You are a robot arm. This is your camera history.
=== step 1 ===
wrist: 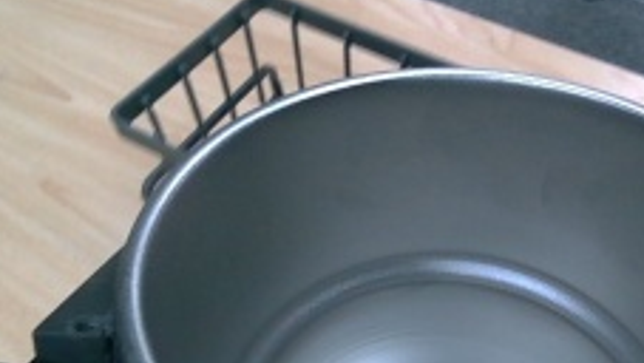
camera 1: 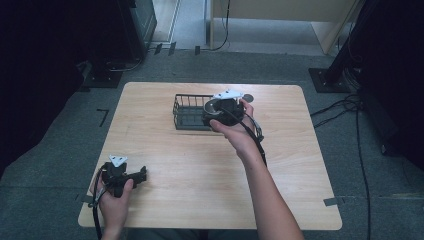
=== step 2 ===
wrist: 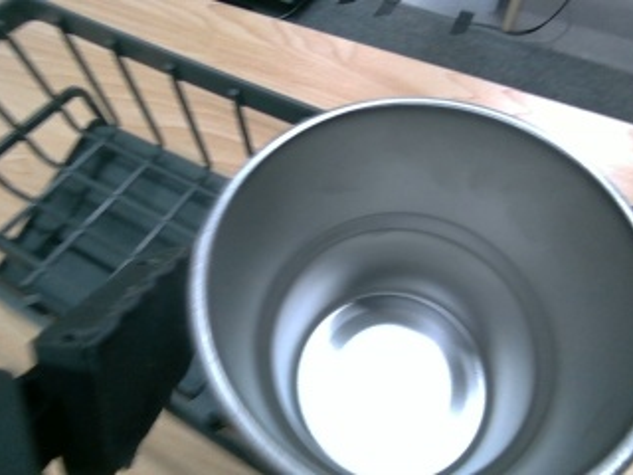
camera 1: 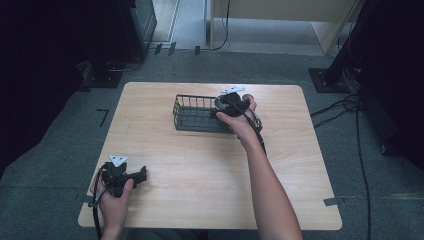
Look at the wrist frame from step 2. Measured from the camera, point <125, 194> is 8.0 inches away.
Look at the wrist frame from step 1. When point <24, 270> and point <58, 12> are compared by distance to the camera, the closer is point <24, 270>.
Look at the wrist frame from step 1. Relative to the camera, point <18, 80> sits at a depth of 16.0 inches.
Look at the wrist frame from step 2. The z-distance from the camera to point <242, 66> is 12.0 inches.
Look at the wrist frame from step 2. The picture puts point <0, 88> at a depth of 12.0 inches.
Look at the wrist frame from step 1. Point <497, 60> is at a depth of 15.3 inches.
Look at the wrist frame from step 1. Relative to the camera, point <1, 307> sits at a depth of 12.0 inches.
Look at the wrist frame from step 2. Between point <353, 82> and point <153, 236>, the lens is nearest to point <153, 236>.
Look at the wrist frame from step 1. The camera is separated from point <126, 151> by 14.2 inches.
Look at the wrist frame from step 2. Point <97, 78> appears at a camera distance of 12.0 inches.
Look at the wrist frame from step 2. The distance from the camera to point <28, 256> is 7.7 inches.
